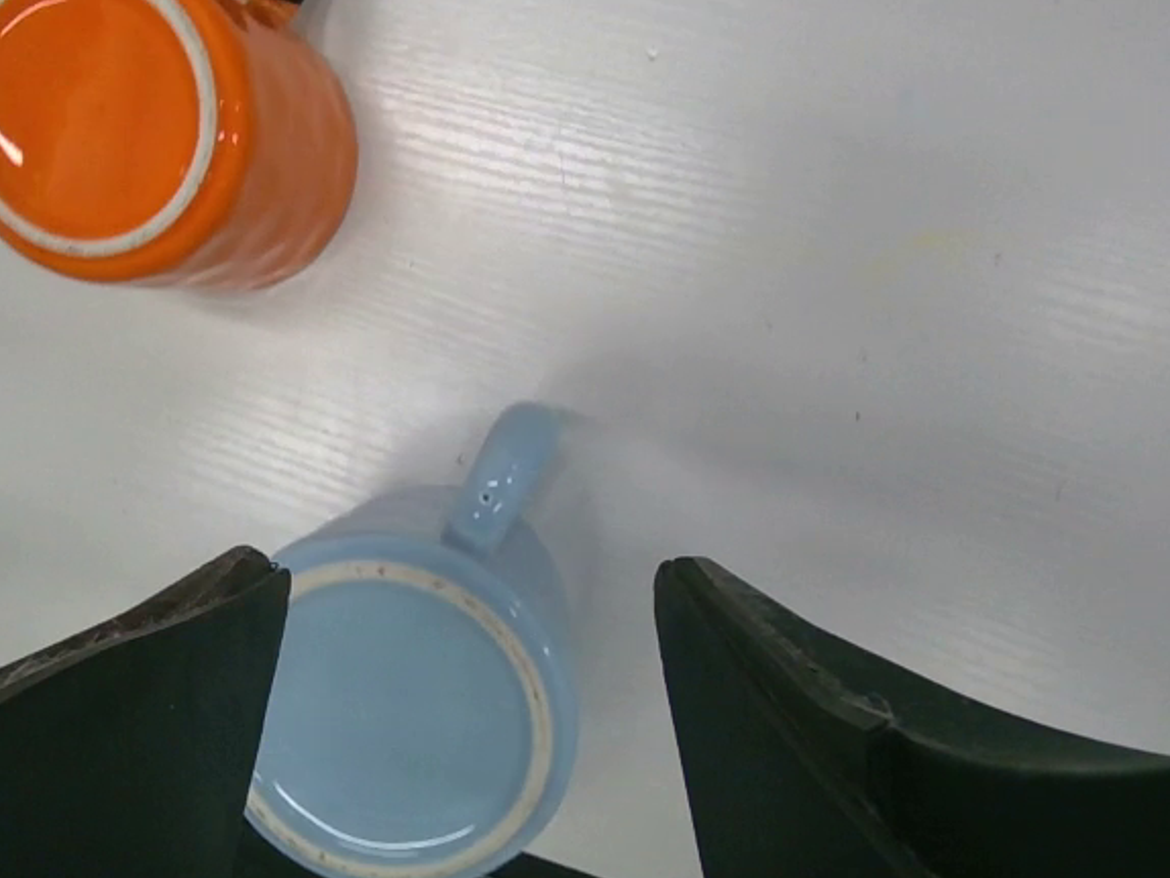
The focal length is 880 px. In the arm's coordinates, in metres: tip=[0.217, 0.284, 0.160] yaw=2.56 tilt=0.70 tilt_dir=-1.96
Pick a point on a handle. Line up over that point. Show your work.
Handle: at (522, 441)
Going straight down, the gripper lands at: (542, 430)
Error right in the image ≈ -0.006 m
Error up in the image ≈ -0.004 m
Image right, in the arm's axes = (cos(yaw), sin(yaw)) = (cos(2.56), sin(2.56)) = (-0.836, 0.549)
Image up, in the arm's axes = (-sin(yaw), cos(yaw)) = (-0.549, -0.836)
Move = error right × image right + error up × image up = -0.006 × (-0.836, 0.549) + (-0.004) × (-0.549, -0.836) = (0.007, 0.000) m
New position = tip + move = (0.217, 0.284) + (0.007, 0.000) = (0.224, 0.284) m
Length of the move = √(0.007² + 0.000²) = 0.007 m
Lined up before the move (within 0.02 m)? 0.007 < 0.02, so yes
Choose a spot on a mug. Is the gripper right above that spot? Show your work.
Mug: at (414, 764)
Going straight down, the gripper lands at: (542, 430)
Error right in the image ≈ -0.024 m
Error up in the image ≈ -0.077 m
Image right, in the arm's axes = (cos(yaw), sin(yaw)) = (cos(2.56), sin(2.56)) = (-0.836, 0.549)
Image up, in the arm's axes = (-sin(yaw), cos(yaw)) = (-0.549, -0.836)
Move = error right × image right + error up × image up = -0.024 × (-0.836, 0.549) + (-0.077) × (-0.549, -0.836) = (0.062, 0.051) m
New position = tip + move = (0.217, 0.284) + (0.062, 0.051) = (0.279, 0.335) m
Length of the move = √(0.062² + 0.051²) = 0.080 m
Lined up (within 0.02 m)? 0.080 ≥ 0.02, so no
